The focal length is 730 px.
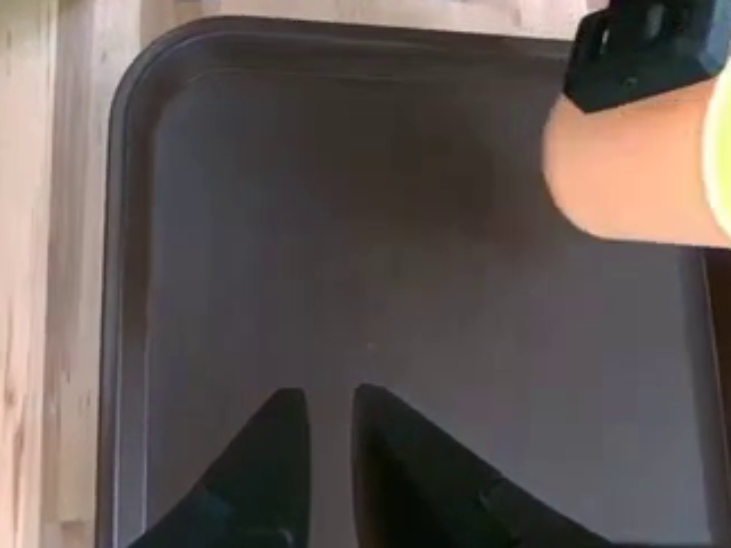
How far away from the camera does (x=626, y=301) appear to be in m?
0.44

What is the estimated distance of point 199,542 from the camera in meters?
0.06

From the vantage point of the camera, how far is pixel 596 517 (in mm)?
408

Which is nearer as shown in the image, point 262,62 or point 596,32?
point 596,32

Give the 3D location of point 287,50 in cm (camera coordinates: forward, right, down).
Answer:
(40.0, -4.4, -12.2)

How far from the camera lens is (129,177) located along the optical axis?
364 mm

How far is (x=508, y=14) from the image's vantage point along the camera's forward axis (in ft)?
1.51

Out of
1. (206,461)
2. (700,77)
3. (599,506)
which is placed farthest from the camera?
(599,506)

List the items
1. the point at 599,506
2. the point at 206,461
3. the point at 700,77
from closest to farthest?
the point at 700,77
the point at 206,461
the point at 599,506

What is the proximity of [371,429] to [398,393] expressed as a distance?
0.997 feet

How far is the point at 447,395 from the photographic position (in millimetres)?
398

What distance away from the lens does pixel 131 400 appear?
0.35 meters

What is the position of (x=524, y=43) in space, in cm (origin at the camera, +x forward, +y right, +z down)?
(43.3, 8.7, -13.0)

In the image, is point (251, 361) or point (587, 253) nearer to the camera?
point (251, 361)

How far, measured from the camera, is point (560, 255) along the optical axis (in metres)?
0.43

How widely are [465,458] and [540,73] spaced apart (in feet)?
1.31

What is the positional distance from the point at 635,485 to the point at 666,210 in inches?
6.83

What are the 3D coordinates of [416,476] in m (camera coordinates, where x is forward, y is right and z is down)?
(0.075, 0.005, 0.020)

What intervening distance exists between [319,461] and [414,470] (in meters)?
0.30

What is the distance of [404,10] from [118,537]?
1.085 feet

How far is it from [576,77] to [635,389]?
19.8 cm

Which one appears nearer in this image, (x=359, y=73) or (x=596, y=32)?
(x=596, y=32)

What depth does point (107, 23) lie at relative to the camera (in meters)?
0.39
